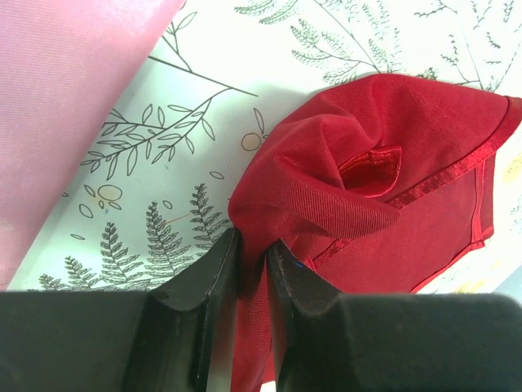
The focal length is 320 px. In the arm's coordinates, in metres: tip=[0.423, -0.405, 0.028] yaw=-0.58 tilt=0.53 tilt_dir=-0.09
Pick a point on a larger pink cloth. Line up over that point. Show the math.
Larger pink cloth: pixel (71, 53)
Where the gripper would land: (245, 228)
Gap right in the image: about -0.051 m
Gap up in the image: about 0.085 m
Image right, in the arm's axes = (cos(yaw), sin(yaw)) = (cos(-0.58), sin(-0.58)) = (0.836, -0.548)
Image up, in the arm's axes = (-sin(yaw), cos(yaw)) = (0.548, 0.836)
Move = gap right * image right + gap up * image up = -0.051 * (0.836, -0.548) + 0.085 * (0.548, 0.836) = (0.004, 0.099) m
Target = tip + move = (0.423, -0.405) + (0.004, 0.099) = (0.427, -0.306) m
Length of the move = sqrt(0.004^2 + 0.099^2) = 0.099 m
Lined up to begin with (within 0.02 m)? 0.099 >= 0.02, so no
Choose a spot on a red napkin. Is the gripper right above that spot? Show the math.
Red napkin: pixel (372, 180)
Where the gripper would land: (245, 228)
Gap right in the image: about 0.062 m
Gap up in the image: about 0.018 m
Image right, in the arm's axes = (cos(yaw), sin(yaw)) = (cos(-0.58), sin(-0.58)) = (0.836, -0.548)
Image up, in the arm's axes = (-sin(yaw), cos(yaw)) = (0.548, 0.836)
Move = gap right * image right + gap up * image up = 0.062 * (0.836, -0.548) + 0.018 * (0.548, 0.836) = (0.062, -0.019) m
Target = tip + move = (0.423, -0.405) + (0.062, -0.019) = (0.485, -0.424) m
Length of the move = sqrt(0.062^2 + (-0.019)^2) = 0.065 m
Lined up (within 0.02 m)? 0.065 >= 0.02, so no
